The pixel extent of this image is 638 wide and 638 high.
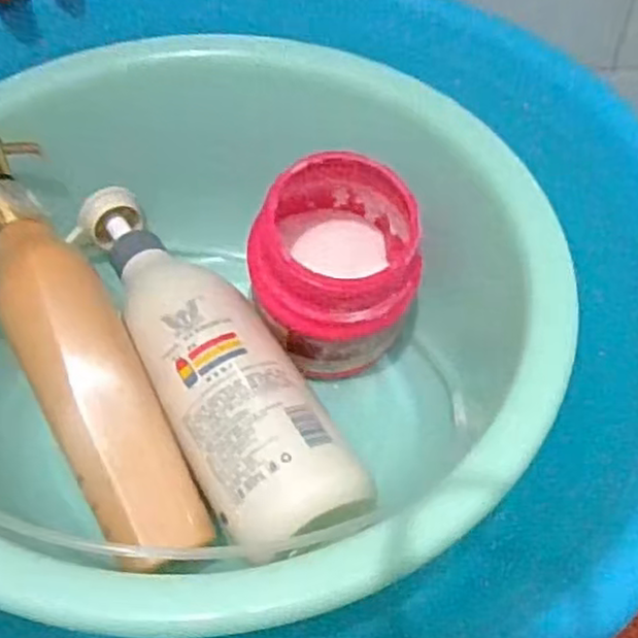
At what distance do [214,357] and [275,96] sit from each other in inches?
7.26

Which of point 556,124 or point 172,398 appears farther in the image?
point 556,124

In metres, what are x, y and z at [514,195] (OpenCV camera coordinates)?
(0.103, -0.060, 0.398)

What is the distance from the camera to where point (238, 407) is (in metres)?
0.36

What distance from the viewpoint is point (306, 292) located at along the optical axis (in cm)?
39.8

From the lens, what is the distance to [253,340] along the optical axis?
392 millimetres

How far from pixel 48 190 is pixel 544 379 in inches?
12.97

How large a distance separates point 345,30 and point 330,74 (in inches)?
1.40

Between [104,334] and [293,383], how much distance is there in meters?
0.10

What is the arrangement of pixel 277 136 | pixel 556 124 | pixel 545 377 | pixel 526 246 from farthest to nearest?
pixel 277 136 > pixel 556 124 > pixel 526 246 > pixel 545 377

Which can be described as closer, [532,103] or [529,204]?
[529,204]

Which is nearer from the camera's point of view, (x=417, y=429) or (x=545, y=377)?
(x=545, y=377)

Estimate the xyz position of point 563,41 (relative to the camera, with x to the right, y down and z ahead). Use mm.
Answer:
(172, -187, 554)

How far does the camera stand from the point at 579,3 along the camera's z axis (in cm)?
53.8

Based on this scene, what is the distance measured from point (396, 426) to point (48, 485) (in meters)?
0.21

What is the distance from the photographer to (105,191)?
1.584ft

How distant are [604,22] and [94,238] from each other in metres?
0.38

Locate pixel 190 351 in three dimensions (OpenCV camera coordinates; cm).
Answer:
(-6.8, 2.1, 38.4)

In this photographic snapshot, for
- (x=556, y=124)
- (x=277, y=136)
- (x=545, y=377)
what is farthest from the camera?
(x=277, y=136)

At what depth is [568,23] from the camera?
0.55 m

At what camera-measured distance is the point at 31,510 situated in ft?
1.23

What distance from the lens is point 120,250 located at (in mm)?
476

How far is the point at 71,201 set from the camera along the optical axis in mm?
487
